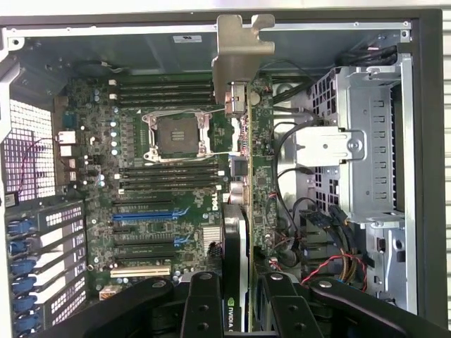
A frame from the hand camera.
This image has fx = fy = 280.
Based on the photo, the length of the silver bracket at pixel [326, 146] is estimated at 8 cm.
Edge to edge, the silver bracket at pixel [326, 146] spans 5 cm.
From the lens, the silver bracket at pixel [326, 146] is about 34 cm away.
